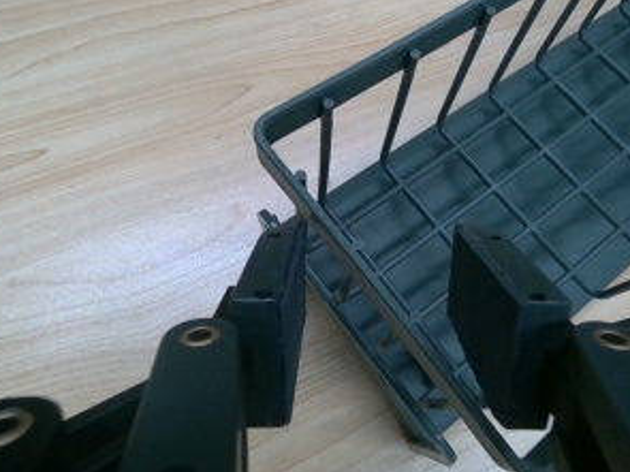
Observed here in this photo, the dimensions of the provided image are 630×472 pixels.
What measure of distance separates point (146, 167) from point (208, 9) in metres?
0.098

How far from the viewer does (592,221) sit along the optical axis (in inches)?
7.70

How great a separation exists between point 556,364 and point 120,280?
171 millimetres

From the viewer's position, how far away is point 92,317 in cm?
19.0

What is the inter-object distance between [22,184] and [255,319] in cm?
18.5

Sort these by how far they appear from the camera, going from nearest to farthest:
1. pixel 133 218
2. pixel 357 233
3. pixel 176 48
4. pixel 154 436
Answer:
pixel 154 436, pixel 357 233, pixel 133 218, pixel 176 48

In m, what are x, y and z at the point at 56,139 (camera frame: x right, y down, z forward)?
(-0.119, -0.045, 0.219)

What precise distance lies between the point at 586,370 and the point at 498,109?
17.3 cm

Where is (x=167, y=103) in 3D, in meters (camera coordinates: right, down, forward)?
(-0.071, -0.064, 0.227)

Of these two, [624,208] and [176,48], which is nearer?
[624,208]

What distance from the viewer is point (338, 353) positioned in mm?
187

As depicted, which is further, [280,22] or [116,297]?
[280,22]

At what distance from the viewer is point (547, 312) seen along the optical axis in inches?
2.79

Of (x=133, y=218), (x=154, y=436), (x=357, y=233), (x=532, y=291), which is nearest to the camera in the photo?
(x=154, y=436)

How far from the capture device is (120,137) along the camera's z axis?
8.66 inches

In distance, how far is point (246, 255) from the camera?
0.201 m

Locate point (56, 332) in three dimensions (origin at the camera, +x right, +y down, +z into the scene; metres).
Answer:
(-0.102, 0.038, 0.188)

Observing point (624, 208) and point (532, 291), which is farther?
point (624, 208)

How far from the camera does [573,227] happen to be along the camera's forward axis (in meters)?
0.194

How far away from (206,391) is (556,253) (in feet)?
0.530

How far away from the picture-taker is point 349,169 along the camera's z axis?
0.217 m

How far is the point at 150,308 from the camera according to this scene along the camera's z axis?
0.192 meters

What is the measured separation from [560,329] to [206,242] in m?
0.158
